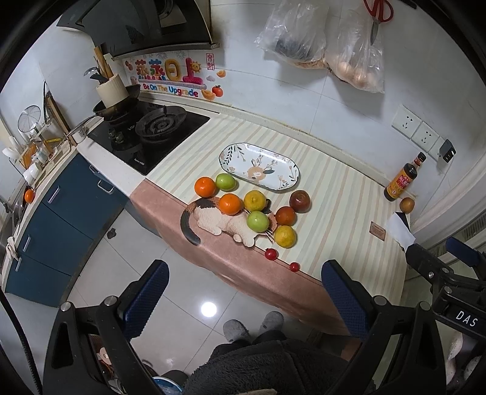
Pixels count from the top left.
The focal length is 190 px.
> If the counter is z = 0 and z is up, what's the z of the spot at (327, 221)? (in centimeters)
0.0
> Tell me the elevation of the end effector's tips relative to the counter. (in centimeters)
35.6
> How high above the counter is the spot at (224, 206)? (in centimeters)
3.8
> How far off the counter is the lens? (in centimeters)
48.7
